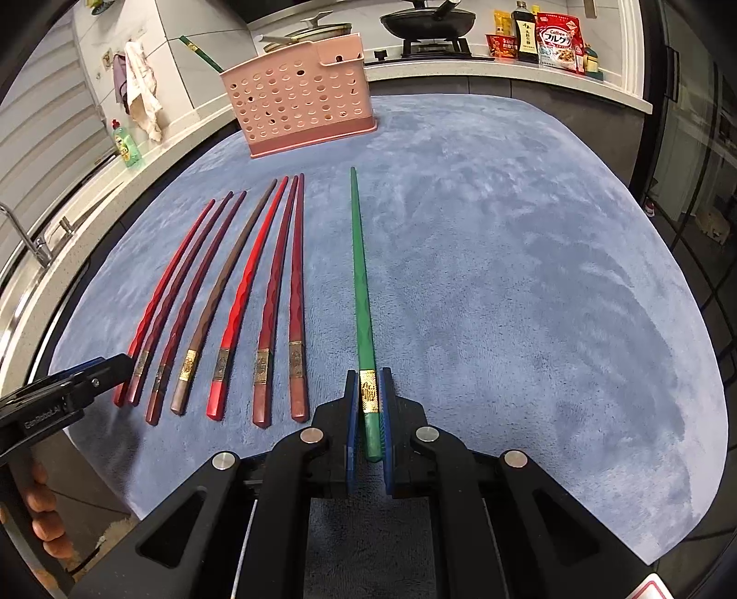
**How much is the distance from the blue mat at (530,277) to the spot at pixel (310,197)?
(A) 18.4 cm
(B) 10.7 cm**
(A) 18.4 cm

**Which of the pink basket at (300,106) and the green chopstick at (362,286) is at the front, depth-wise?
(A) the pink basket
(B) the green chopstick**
(B) the green chopstick

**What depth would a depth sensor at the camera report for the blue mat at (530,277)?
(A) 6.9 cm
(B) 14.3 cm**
(B) 14.3 cm

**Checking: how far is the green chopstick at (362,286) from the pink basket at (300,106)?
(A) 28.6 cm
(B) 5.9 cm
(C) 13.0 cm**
(A) 28.6 cm

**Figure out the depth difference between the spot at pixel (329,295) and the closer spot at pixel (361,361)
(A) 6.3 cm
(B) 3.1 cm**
(B) 3.1 cm

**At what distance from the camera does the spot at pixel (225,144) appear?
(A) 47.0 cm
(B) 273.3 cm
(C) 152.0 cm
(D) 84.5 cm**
(A) 47.0 cm

